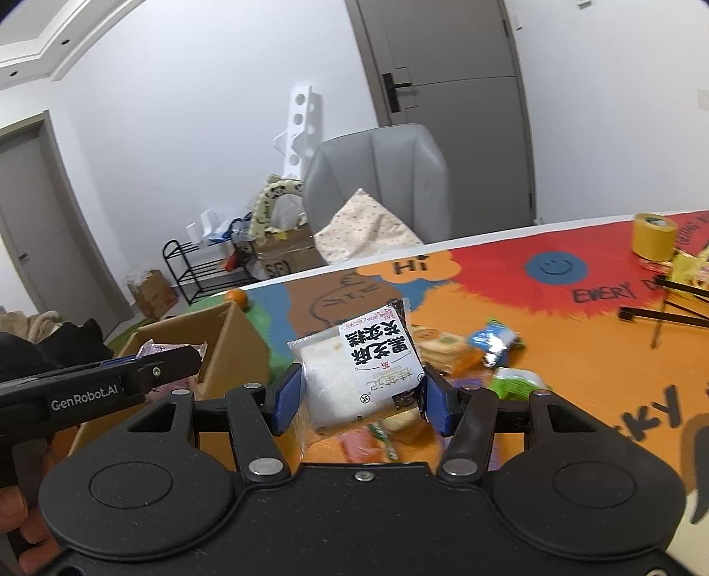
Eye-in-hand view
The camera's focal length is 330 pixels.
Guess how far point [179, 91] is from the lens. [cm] Approx. 156.3 cm
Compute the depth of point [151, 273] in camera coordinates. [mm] Approx. 2217 mm
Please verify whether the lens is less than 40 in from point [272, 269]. No
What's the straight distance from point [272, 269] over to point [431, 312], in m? Approx. 1.587 m
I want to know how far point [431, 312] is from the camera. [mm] Approx. 399 mm
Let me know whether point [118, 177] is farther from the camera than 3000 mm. No
